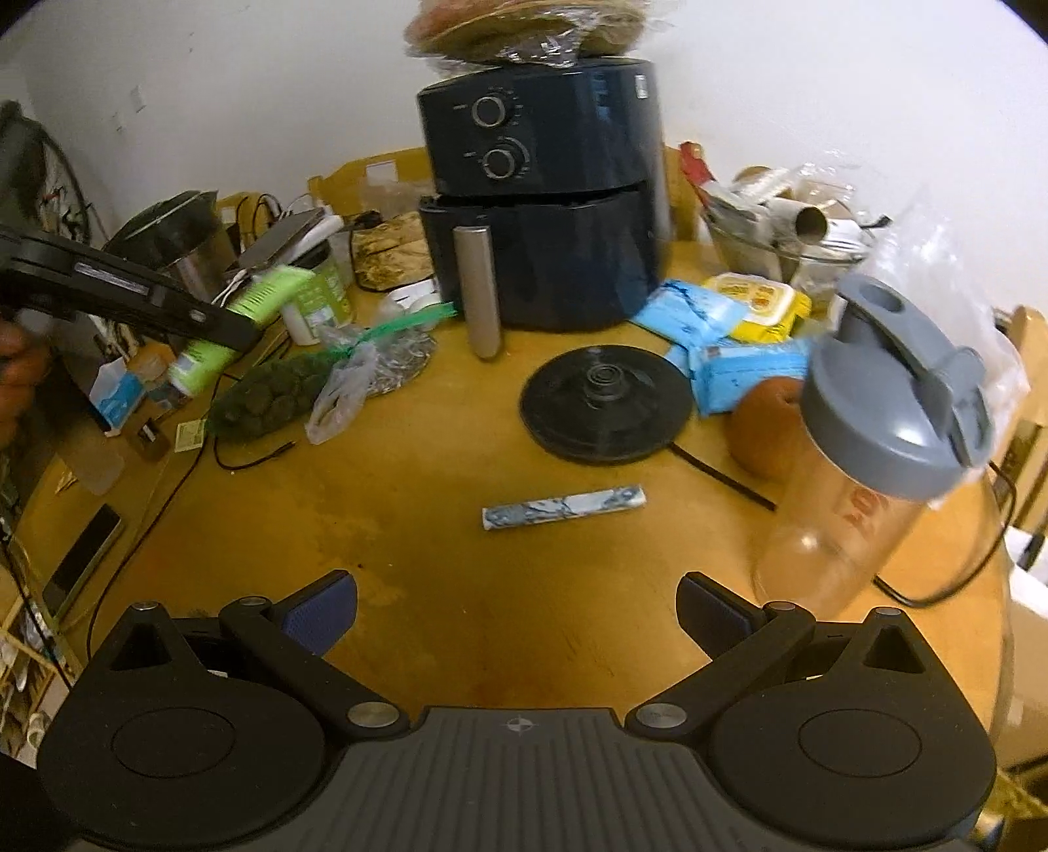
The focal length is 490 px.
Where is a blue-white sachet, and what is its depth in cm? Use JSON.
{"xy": [562, 508], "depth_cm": 35.5}
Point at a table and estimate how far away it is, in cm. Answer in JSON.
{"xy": [426, 524], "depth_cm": 37.5}
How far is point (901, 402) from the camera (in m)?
0.144
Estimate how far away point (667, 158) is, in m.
0.598
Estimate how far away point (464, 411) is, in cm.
46.0
